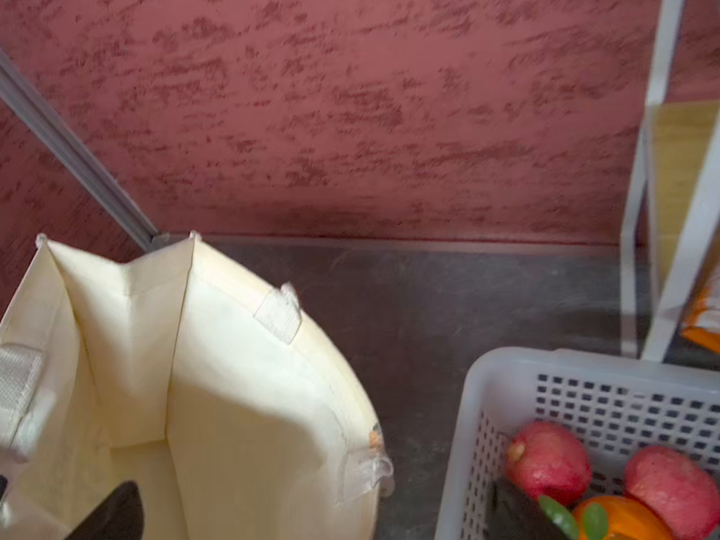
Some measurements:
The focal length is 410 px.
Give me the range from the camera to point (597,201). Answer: Roughly 48.9 cm.
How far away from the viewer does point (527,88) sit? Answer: Roughly 41.1 cm.
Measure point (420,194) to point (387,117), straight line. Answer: Roughly 11.5 cm.
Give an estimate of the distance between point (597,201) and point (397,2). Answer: Roughly 29.3 cm.
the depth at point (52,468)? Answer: Roughly 25.9 cm.
